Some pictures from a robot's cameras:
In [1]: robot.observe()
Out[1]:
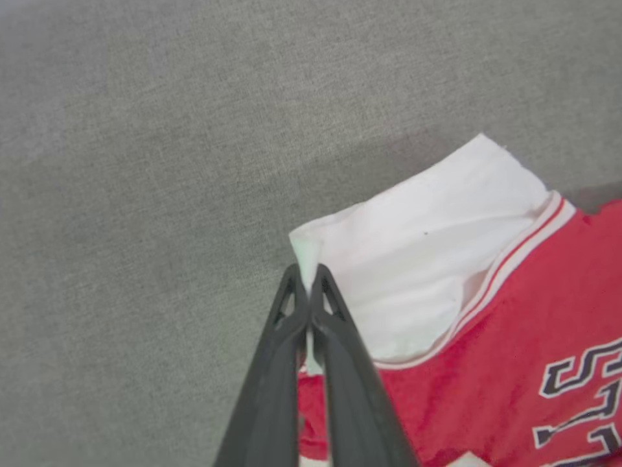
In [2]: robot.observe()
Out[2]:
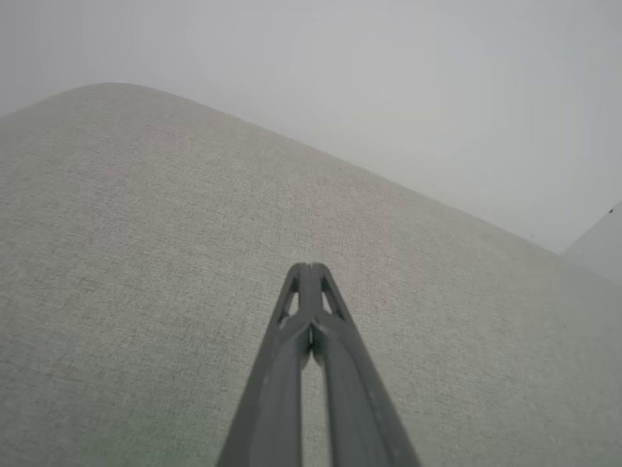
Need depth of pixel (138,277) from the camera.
Roughly 19.5 cm.

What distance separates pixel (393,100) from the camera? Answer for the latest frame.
Roughly 56.5 cm.

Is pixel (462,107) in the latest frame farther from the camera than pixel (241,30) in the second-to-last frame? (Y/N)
Y.

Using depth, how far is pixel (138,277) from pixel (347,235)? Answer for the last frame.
Roughly 18.2 cm.

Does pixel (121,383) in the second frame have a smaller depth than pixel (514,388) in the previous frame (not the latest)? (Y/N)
Y.

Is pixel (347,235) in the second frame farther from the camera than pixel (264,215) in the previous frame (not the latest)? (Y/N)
Y.

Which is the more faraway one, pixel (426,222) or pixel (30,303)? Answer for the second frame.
Pixel (426,222).

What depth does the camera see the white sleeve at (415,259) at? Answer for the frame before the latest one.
Roughly 16.6 cm.

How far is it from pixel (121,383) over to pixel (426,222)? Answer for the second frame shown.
Roughly 33.5 cm.

